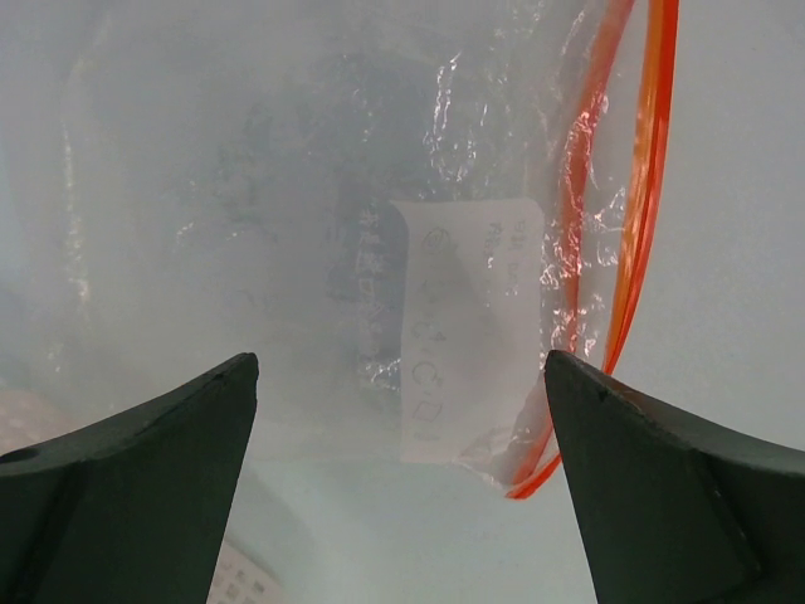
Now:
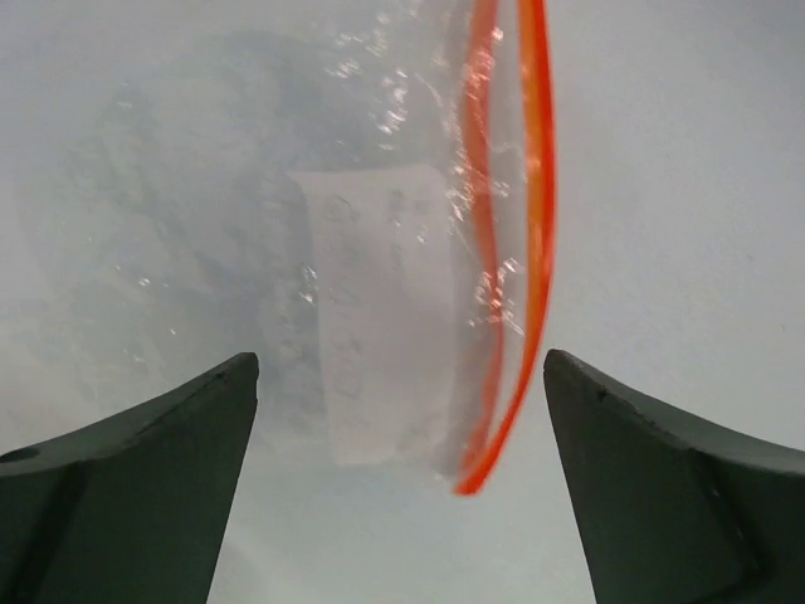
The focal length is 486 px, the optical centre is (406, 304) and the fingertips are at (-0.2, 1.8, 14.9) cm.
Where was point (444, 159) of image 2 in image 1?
[546, 194]
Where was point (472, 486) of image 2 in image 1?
[523, 493]
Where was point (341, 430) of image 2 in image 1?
[412, 433]
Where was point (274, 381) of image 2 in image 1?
[354, 385]
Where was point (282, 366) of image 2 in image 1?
[363, 373]
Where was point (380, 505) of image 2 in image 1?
[437, 500]
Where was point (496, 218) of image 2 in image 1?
[588, 255]
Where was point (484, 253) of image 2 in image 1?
[572, 288]
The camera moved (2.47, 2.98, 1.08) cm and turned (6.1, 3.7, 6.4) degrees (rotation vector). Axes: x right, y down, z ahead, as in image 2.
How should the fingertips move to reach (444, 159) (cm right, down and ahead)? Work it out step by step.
Match in image 1: (546, 194)
Lens distortion: small
With the camera's turn undone = (546, 194) rotated by (-6.1, -3.7, -6.4) degrees = (501, 236)
Disparity in y = 236 - 159 = 77 px
Pixels from centre = 236 - 304 = -68 px
Depth = (focal length × move down - pixels from centre × move ahead) / disparity = (486 × 2.98 - (-68) × 1.08) / 77 = (1448.28 - (-73.44)) / 77 = 1521.72 / 77 = 19.8 cm
Right of the camera = (x - centre x) × depth / focal length = (444 - 406) × 19.8 / 486 = 1.5 cm
Down from the camera = (y - centre y) × depth / focal length = (159 - 304) × 19.8 / 486 = -5.9 cm
Offset = (right, down, depth) - fingertips = (1.5, -5.9, 19.8) - (-0.2, 1.8, 14.9) = (1.7, -7.7, 4.9) cm
Between the fingers? no
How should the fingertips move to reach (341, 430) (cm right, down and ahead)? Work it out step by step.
Match in image 1: (412, 433)
Lens distortion: small
With the camera's turn undone = (412, 433) rotated by (-6.1, -3.7, -6.4) degrees = (398, 490)
Disparity in y = 490 - 430 = 60 px
Pixels from centre = 490 - 304 = 186 px
Depth = (focal length × move down - pixels from centre × move ahead) / disparity = (486 × 2.98 - 186 × 1.08) / 60 = (1448.28 - 200.88) / 60 = 1247.4 / 60 = 20.8 cm
Right of the camera = (x - centre x) × depth / focal length = (341 - 406) × 20.8 / 486 = -2.8 cm
Down from the camera = (y - centre y) × depth / focal length = (430 - 304) × 20.8 / 486 = 5.4 cm
Offset = (right, down, depth) - fingertips = (-2.8, 5.4, 20.8) - (-0.2, 1.8, 14.9) = (-2.6, 3.6, 5.9) cm
Between the fingers? no
